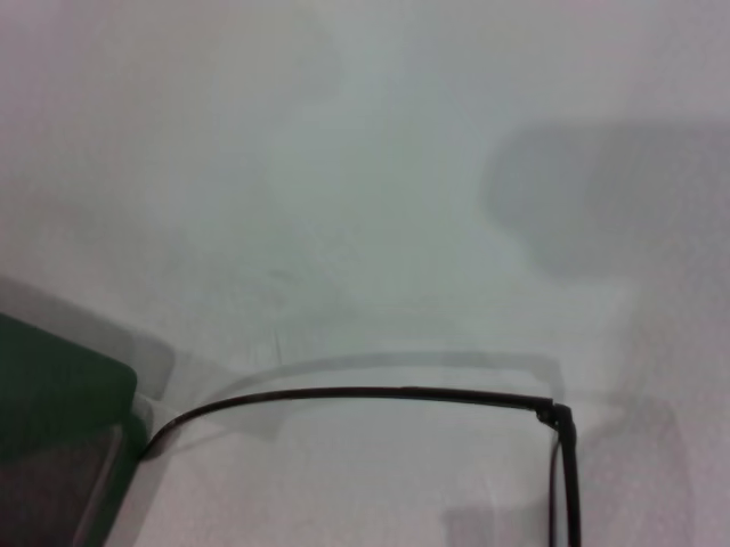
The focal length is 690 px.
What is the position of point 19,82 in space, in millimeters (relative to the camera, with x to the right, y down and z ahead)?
(-161, -88, 318)

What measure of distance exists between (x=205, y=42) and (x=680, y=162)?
0.659ft

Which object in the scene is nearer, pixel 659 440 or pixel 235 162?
pixel 659 440

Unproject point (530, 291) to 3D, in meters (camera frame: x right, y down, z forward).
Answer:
(0.058, 0.006, 0.252)

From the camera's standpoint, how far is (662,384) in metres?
0.24

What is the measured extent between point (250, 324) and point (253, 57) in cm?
11.6

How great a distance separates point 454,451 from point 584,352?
58mm

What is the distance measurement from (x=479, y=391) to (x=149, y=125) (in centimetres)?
17.8

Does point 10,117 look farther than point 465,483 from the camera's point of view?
Yes

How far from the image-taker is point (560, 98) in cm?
26.8

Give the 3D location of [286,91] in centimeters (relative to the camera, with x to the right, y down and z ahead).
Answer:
(-3.6, -7.7, 29.0)

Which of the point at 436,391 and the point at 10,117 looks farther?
the point at 10,117

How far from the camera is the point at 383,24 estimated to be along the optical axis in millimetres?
289

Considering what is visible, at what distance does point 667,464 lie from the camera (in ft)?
0.76

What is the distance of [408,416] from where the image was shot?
0.25m

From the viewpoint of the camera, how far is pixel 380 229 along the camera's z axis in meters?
0.27

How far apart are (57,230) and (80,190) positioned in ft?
0.06

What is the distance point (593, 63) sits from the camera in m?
0.27

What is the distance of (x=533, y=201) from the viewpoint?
260 millimetres

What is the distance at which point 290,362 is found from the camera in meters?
0.26

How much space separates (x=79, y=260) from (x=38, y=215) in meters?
0.03
